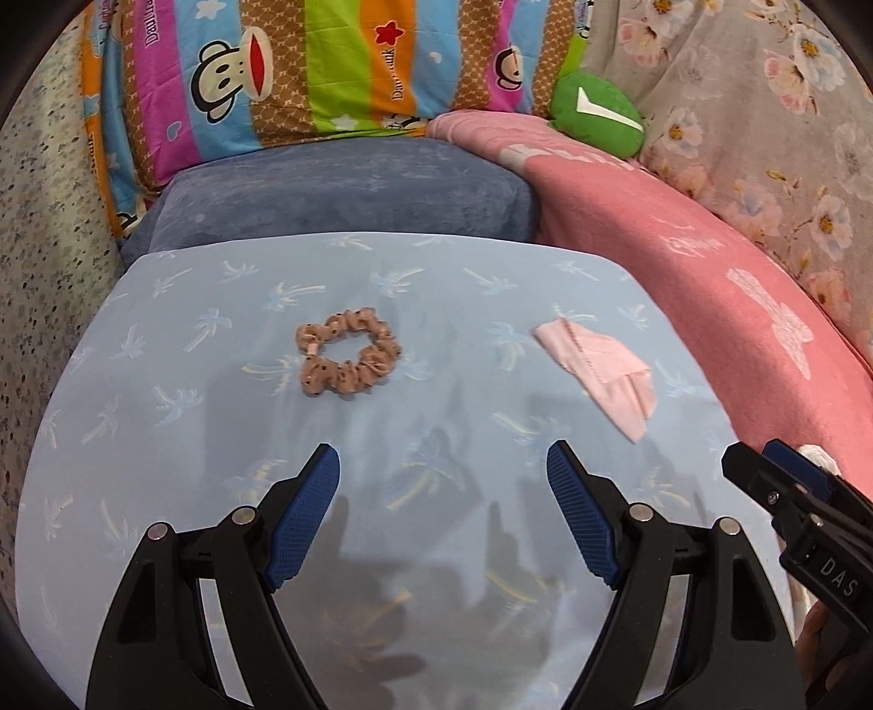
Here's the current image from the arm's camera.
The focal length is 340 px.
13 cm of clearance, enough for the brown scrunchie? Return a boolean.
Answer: True
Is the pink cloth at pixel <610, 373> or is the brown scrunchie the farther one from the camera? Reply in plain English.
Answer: Measured from the camera, the farther of the pink cloth at pixel <610, 373> and the brown scrunchie is the pink cloth.
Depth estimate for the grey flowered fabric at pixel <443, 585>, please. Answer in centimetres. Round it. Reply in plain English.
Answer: The scene depth at the grey flowered fabric at pixel <443, 585> is 14 cm.
